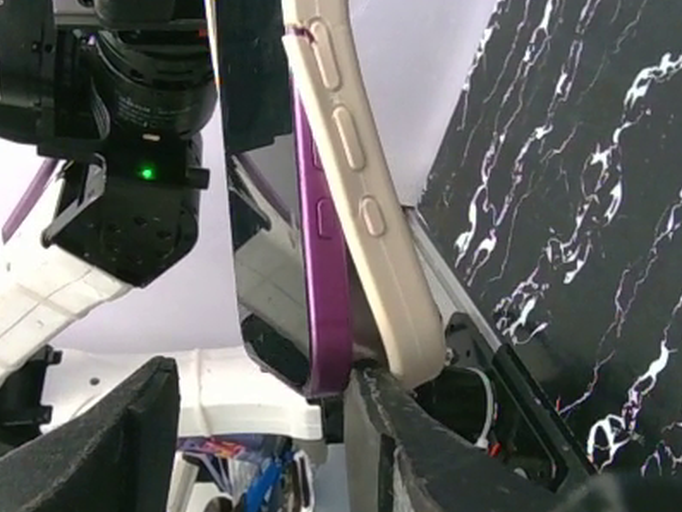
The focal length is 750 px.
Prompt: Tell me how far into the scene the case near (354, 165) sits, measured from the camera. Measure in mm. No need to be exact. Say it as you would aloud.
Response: One hundred twenty-nine millimetres

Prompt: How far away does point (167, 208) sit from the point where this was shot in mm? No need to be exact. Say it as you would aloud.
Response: Three hundred forty-three millimetres

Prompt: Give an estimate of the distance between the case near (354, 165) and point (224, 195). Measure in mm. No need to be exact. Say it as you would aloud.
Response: Six hundred thirty-six millimetres

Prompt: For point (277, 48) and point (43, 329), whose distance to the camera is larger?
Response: Point (43, 329)

